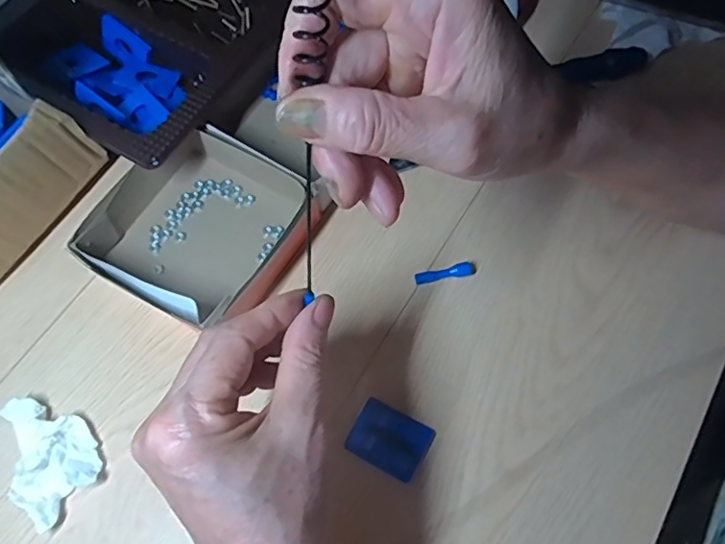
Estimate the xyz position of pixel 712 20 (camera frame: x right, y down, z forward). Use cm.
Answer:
(28.9, -20.7, 45.0)

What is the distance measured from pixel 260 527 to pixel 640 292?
28.7 centimetres

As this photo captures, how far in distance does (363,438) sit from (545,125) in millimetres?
206

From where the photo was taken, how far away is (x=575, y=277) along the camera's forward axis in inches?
14.82

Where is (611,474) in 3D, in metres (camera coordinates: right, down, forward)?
(0.148, 0.120, 0.327)

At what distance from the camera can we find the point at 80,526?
1.086ft

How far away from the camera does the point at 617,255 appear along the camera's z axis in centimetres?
38.0

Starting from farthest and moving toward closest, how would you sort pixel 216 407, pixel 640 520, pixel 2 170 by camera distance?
1. pixel 2 170
2. pixel 640 520
3. pixel 216 407

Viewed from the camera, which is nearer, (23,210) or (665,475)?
(665,475)

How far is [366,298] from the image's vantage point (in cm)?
37.7

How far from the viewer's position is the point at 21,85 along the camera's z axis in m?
0.359

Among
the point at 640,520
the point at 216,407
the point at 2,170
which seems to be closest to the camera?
the point at 216,407

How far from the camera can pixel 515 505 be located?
0.326 m

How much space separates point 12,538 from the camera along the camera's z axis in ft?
1.077

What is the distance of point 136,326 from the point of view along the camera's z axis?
37.7 cm

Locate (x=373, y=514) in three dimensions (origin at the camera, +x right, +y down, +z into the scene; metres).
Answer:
(0.006, 0.143, 0.330)

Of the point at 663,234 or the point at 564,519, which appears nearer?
the point at 564,519

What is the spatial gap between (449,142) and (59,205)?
1.037 ft

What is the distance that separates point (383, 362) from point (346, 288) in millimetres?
57

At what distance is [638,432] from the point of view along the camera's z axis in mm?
335

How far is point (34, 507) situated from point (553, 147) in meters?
0.335

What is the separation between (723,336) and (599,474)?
12.4 centimetres

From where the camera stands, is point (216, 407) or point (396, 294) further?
point (396, 294)
